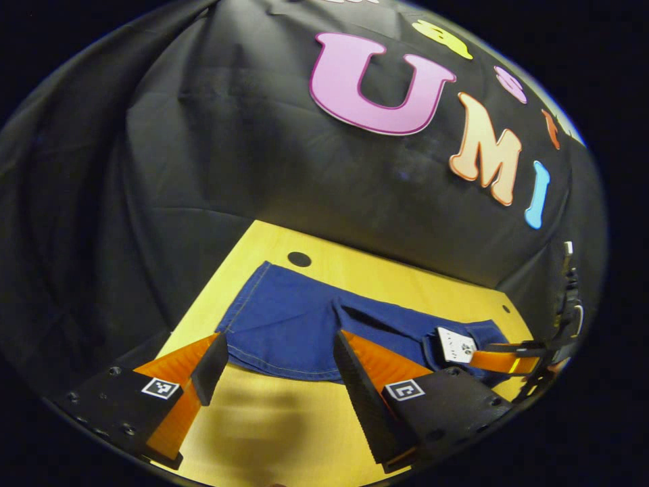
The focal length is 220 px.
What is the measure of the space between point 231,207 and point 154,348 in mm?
598

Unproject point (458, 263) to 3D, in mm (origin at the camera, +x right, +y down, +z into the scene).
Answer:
(448, 69, 616)

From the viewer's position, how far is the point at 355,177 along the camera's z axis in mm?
475

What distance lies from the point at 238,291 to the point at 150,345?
0.51 metres

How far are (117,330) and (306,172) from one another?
0.72m

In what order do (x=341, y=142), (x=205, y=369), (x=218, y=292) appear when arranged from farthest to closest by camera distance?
(x=341, y=142) > (x=218, y=292) > (x=205, y=369)

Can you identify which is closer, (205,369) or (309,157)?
(205,369)

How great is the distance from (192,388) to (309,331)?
25.0 cm

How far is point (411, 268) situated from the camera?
0.62 meters

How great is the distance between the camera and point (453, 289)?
1.939 ft

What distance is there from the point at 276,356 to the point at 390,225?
1.452ft

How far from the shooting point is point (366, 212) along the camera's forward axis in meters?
0.53

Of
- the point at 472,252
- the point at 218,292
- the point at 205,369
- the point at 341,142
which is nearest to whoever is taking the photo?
the point at 205,369

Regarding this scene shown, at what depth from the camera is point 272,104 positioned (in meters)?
0.37

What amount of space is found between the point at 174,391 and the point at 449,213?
2.092 feet

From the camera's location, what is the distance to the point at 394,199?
0.51 metres

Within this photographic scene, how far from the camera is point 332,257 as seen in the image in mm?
529

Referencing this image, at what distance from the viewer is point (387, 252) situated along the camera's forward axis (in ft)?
1.97

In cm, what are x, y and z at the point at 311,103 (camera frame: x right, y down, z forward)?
(-1.0, -33.8, 37.4)

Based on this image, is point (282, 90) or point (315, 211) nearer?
point (282, 90)

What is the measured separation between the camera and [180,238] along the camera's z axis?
0.48 meters

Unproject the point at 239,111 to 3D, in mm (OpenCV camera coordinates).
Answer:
(-172, -338, 373)

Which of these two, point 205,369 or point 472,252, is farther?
point 472,252
